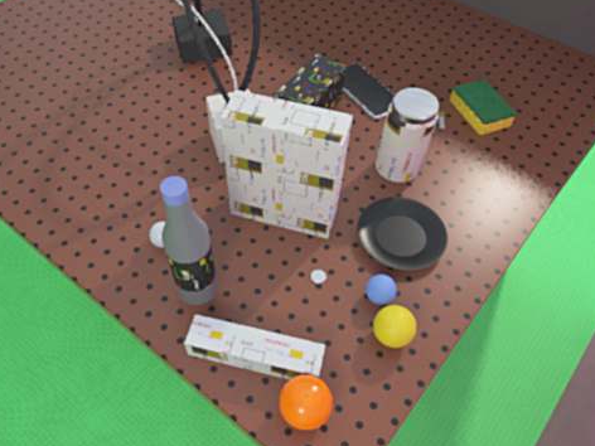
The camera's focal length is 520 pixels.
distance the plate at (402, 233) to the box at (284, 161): 24.3 cm
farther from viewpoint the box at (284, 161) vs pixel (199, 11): pixel (199, 11)
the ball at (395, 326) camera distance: 68.0 cm
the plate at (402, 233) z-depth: 83.1 cm
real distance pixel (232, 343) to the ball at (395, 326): 21.5 cm
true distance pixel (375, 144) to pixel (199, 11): 43.5 cm
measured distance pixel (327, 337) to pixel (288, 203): 20.6 cm
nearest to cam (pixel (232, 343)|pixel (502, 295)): pixel (232, 343)
